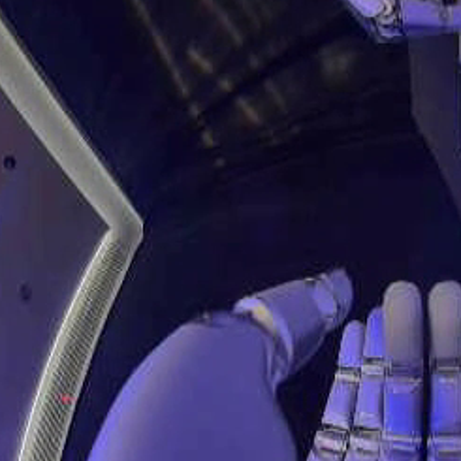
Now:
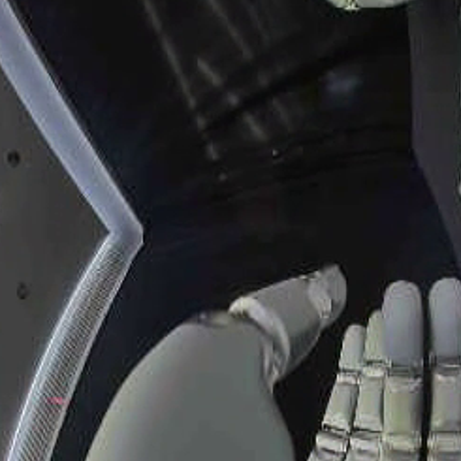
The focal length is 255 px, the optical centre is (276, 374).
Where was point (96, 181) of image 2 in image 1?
[94, 180]
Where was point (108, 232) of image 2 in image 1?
[108, 228]
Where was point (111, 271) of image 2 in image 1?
[113, 267]
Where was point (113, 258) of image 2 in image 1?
[114, 255]
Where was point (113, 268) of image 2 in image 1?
[115, 263]
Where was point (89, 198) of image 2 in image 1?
[87, 197]
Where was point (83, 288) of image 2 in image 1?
[86, 287]
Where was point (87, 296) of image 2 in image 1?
[90, 294]
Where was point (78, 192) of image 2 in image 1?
[75, 192]
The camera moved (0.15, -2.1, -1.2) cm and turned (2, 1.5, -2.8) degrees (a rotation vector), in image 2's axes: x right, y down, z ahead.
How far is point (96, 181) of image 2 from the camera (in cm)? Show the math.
Same point in image 1: (94, 180)
Lens distortion: too large to triangulate
Estimated depth ≈ 136.3 cm
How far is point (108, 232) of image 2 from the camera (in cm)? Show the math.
Same point in image 1: (108, 228)
Lens distortion: too large to triangulate
Estimated depth ≈ 151.1 cm
